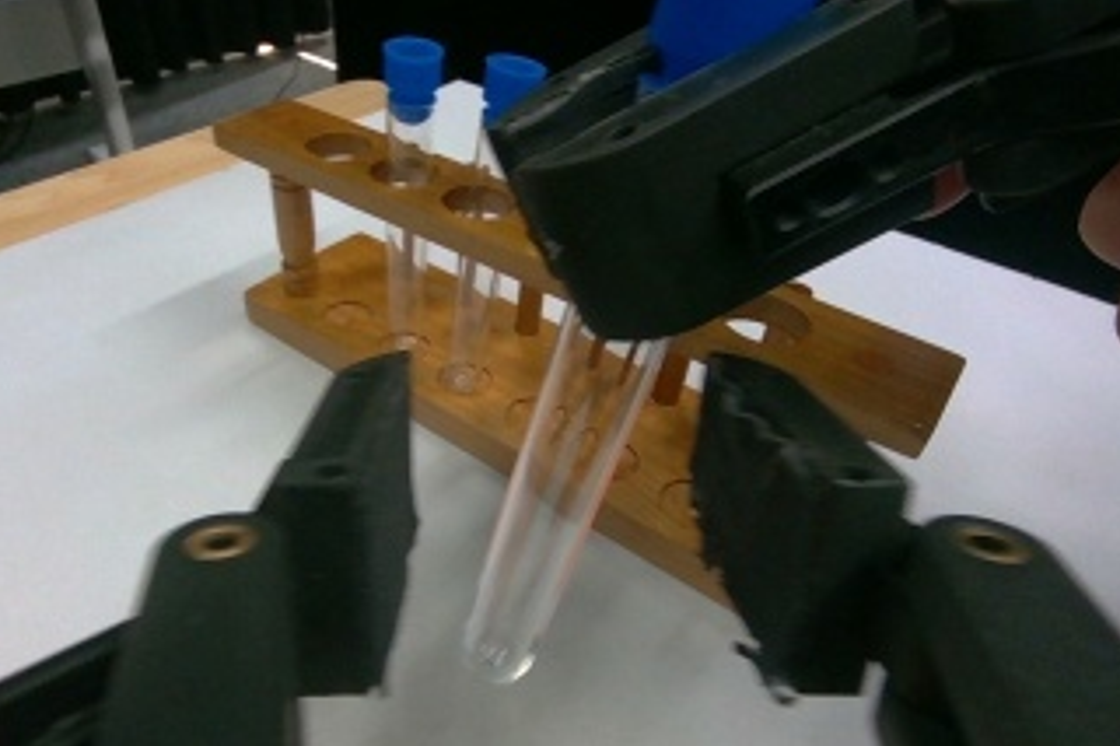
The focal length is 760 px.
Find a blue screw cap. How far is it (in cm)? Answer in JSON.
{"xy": [411, 54], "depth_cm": 21.2}
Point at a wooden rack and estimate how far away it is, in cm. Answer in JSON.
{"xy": [880, 376], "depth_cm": 17.5}
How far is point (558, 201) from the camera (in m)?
0.08
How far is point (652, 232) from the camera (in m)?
0.08
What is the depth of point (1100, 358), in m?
0.33
